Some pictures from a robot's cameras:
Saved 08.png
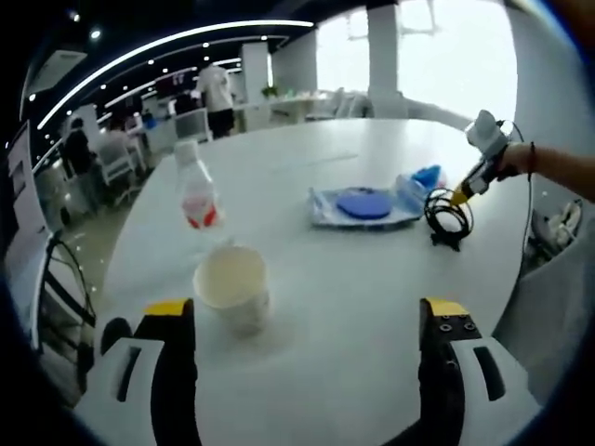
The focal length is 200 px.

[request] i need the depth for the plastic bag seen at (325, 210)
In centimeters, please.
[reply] 35.0 cm.
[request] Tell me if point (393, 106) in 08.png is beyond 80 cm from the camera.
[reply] yes
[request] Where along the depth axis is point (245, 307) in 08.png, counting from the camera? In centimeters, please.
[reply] Roughly 14.8 cm.
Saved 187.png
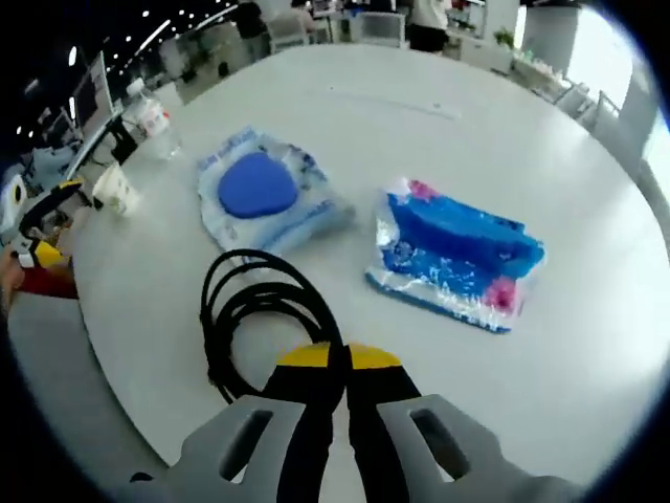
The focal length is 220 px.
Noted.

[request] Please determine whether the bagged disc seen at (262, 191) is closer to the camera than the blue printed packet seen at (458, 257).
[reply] no
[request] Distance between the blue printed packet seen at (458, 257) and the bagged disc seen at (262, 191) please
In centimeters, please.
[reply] About 18.5 cm.
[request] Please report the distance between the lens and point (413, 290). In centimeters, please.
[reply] Somewhere near 15.3 cm.
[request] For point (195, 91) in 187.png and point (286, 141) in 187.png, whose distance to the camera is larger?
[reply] Point (195, 91) in 187.png is more distant.
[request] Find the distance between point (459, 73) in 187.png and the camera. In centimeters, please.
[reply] Point (459, 73) in 187.png sits about 42.5 cm away.
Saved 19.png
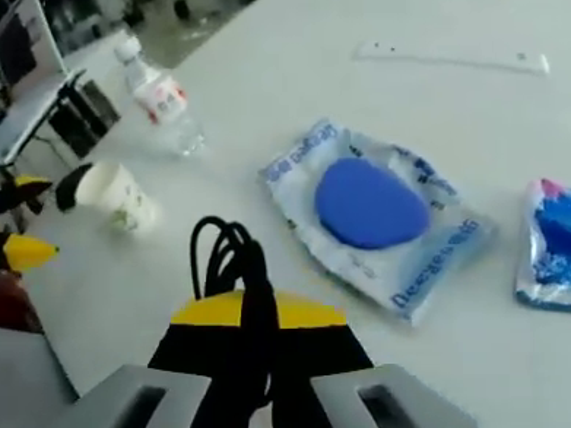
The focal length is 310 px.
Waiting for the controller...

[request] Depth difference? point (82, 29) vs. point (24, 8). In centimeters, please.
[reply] By about 300.6 cm.
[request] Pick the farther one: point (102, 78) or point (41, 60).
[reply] That's point (102, 78).
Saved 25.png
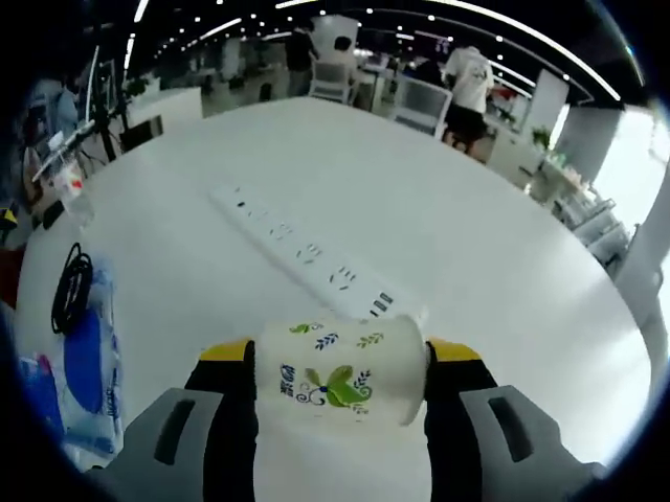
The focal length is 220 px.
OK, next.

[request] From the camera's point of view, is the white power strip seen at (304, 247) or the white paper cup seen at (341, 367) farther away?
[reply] The white power strip is further away.
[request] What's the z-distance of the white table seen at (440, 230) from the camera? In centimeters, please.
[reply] I'd estimate 26.8 cm.
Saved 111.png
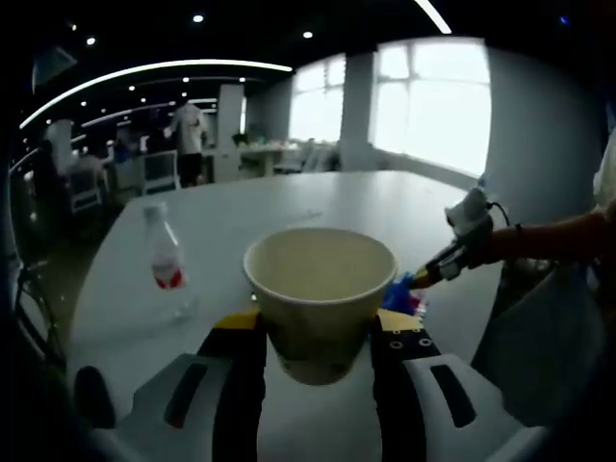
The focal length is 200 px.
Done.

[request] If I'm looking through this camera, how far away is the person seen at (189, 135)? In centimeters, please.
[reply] 201.8 cm.
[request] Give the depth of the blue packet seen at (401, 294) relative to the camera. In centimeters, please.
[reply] It's about 29.6 cm away.
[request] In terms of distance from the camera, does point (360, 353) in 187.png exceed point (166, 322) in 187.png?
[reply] no
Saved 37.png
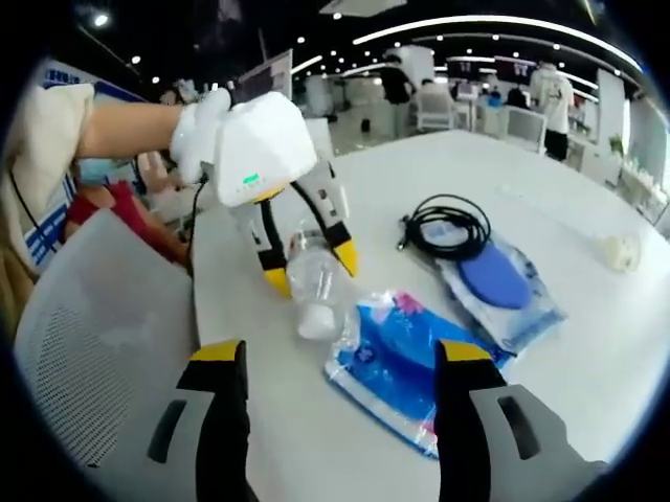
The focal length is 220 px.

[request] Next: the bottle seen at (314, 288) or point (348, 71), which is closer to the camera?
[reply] Should be the bottle seen at (314, 288).
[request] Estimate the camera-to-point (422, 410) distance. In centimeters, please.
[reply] 12.2 cm.
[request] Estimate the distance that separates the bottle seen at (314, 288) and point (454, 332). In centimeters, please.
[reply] About 12.9 cm apart.
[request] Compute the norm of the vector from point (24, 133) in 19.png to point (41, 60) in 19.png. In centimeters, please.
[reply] It's about 20.6 cm.
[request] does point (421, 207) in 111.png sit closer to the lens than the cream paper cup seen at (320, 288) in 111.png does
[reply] no
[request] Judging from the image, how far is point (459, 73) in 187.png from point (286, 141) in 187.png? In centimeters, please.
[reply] About 57.8 cm apart.
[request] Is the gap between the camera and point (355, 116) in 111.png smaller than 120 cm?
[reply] no
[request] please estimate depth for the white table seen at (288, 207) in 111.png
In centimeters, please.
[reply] Depth: 71.5 cm.
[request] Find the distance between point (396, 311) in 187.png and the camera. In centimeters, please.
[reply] I'd estimate 15.4 cm.
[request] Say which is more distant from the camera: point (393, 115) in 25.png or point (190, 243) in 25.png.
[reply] I'd go with point (393, 115) in 25.png.
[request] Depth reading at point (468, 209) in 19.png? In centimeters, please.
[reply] 21.5 cm or so.
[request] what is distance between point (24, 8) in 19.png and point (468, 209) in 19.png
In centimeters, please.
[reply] 84.7 cm
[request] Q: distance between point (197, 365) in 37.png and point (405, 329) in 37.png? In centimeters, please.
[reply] Estimated: 15.3 cm.
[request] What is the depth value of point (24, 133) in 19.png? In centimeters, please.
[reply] I'd estimate 41.6 cm.
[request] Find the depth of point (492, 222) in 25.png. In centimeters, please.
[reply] Around 31.0 cm.
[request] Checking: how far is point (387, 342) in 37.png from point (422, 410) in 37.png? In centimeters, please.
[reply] Looks like 6.3 cm.
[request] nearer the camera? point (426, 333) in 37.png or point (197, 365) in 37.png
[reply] Point (197, 365) in 37.png is closer to the camera.
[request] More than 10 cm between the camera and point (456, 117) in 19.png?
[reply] yes
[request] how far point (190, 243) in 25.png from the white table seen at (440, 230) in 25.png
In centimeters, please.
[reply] It comes to 29.9 cm.
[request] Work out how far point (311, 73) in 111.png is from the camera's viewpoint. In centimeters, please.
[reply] Around 345.9 cm.
